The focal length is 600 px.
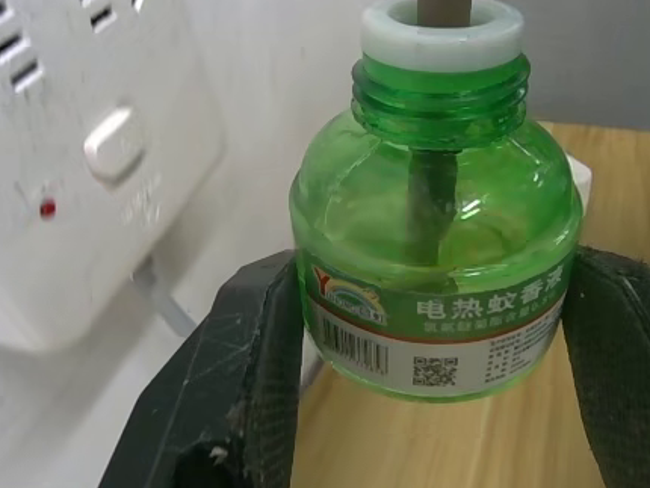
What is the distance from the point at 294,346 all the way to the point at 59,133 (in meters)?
0.080

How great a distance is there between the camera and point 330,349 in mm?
91

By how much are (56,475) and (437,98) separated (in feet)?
0.576

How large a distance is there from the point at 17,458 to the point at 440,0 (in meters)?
0.171

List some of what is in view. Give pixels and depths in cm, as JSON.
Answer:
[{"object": "bottle", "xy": [431, 254], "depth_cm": 7.7}]

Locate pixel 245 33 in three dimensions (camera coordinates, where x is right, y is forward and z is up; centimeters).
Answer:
(-3.2, 23.5, 8.4)

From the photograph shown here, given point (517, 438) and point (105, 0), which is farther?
point (517, 438)

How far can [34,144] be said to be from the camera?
0.128m

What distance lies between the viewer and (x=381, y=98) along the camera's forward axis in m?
0.076

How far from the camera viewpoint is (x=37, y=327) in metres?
0.138

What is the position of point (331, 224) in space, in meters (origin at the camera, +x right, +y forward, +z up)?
(0.001, 0.082, 0.003)

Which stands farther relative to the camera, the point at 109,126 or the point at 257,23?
the point at 257,23

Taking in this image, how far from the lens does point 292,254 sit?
0.310 ft

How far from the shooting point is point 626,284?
0.074 m

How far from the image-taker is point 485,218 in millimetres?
76

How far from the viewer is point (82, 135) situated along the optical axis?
0.139 meters

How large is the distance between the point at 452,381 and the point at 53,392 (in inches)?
5.36

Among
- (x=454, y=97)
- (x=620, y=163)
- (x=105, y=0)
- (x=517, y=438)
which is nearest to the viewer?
(x=454, y=97)
